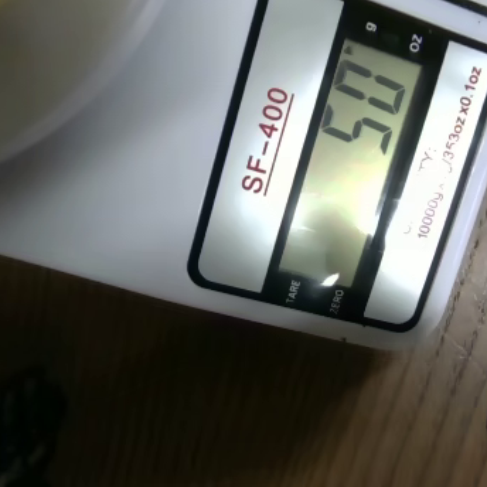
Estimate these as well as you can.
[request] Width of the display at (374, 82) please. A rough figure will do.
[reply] 18 mm
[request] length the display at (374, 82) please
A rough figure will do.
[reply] 52 mm
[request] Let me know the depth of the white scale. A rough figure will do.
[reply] 99 mm
